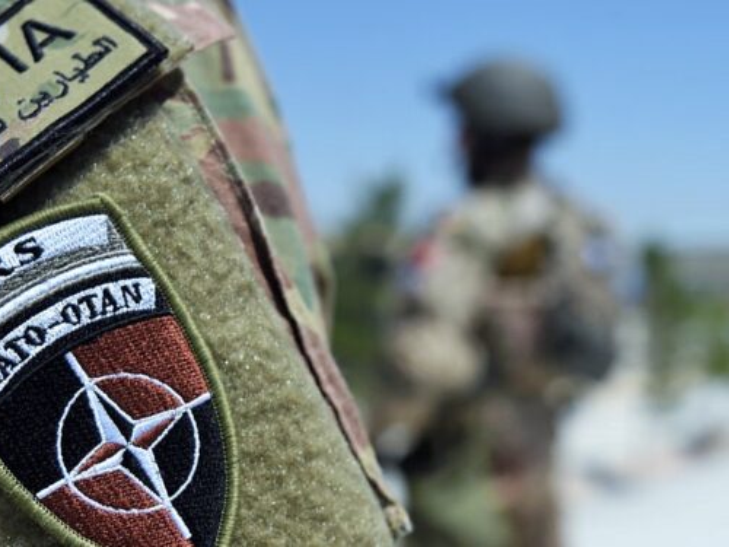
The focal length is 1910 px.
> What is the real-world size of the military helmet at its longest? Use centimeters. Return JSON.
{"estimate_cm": 26}
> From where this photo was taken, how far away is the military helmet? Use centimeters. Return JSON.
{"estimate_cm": 432}
